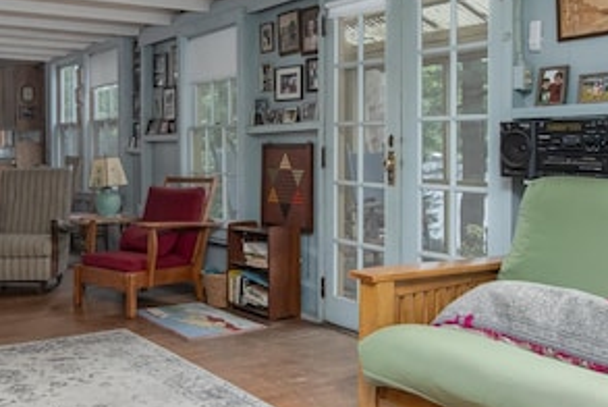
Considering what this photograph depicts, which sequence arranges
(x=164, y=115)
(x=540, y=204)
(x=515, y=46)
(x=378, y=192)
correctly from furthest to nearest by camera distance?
(x=164, y=115), (x=378, y=192), (x=515, y=46), (x=540, y=204)

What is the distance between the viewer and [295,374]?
11.6 feet

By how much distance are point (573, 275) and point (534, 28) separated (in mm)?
1321

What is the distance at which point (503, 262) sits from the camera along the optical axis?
9.53 feet

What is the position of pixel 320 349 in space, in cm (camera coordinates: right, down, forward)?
(8, 81, 402)

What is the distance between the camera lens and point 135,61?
22.0 feet

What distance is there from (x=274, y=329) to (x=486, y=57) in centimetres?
203

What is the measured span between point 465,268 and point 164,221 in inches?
112

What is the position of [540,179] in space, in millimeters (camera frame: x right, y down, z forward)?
(941, -100, 2981)

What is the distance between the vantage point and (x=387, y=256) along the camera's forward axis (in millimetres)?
4181

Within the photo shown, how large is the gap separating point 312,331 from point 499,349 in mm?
2279

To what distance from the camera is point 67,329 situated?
431 centimetres

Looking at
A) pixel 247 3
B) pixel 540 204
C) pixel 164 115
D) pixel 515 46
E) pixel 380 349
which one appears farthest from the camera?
pixel 164 115

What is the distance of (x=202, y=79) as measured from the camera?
5808mm

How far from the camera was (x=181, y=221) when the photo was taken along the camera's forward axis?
5.09m

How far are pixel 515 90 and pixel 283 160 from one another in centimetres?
191

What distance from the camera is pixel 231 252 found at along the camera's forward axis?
494cm

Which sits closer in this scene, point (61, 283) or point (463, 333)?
point (463, 333)

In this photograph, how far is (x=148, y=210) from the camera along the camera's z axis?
17.4ft

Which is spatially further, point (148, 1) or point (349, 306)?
point (148, 1)

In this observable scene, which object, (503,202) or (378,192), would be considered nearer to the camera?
(503,202)

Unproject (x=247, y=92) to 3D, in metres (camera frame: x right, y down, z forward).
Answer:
(-0.43, -0.83, 5.26)

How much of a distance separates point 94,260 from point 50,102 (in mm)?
4269
